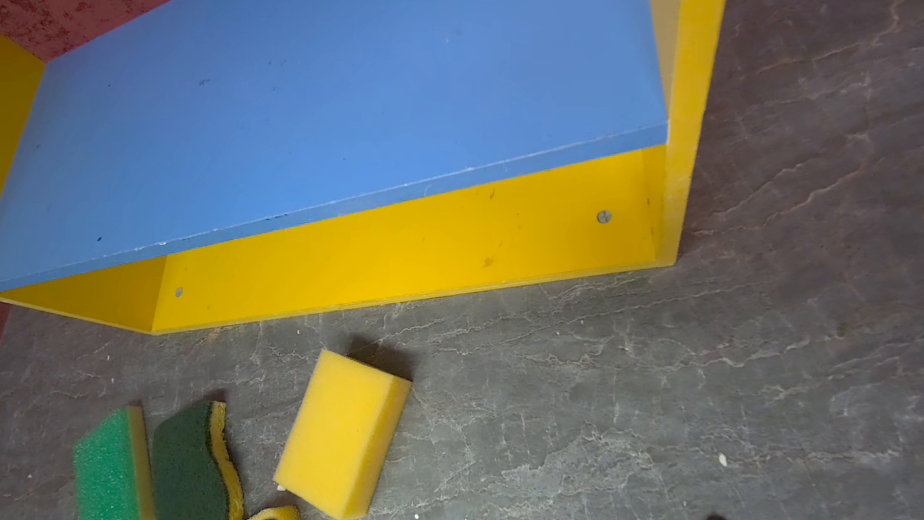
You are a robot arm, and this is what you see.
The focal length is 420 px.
Q: I'm curious how wide the pale yellow foam sponge at (331, 466) is.
[A] 4.4 cm [B] 7.3 cm
A: B
Q: Which one is more in the foreground, the pale yellow foam sponge at (331, 466) or the blue board at (356, 77)?
[A] the blue board [B] the pale yellow foam sponge
A: A
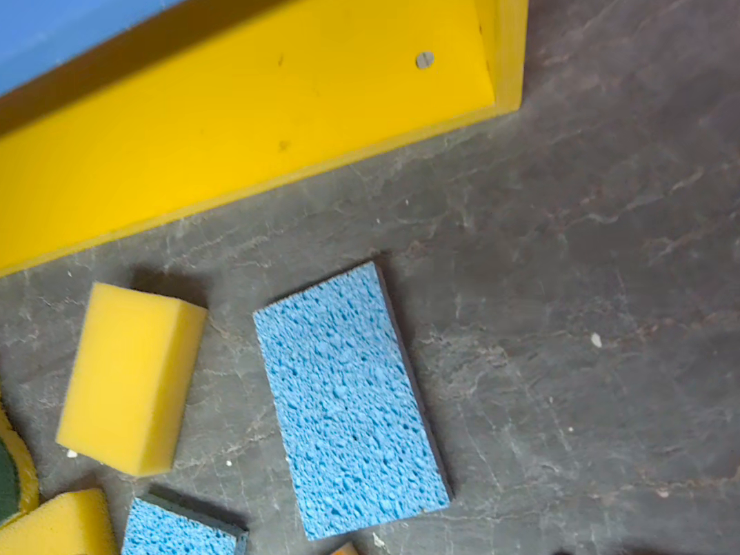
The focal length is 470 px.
Q: I'm curious how wide the light blue sponge at (359, 449) is.
[A] 7.5 cm [B] 15.0 cm
A: A
Q: Which one is more in the foreground, the yellow sponge at (121, 423) or the light blue sponge at (359, 449)?
[A] the yellow sponge [B] the light blue sponge
A: B
